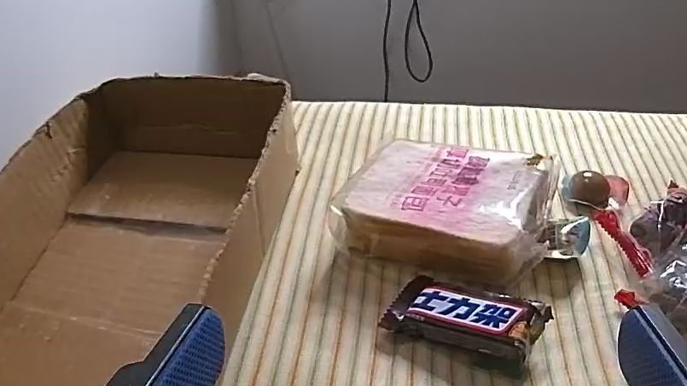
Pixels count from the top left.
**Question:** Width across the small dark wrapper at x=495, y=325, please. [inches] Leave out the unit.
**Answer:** 1.1

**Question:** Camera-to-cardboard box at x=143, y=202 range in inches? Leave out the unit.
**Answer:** 12.5

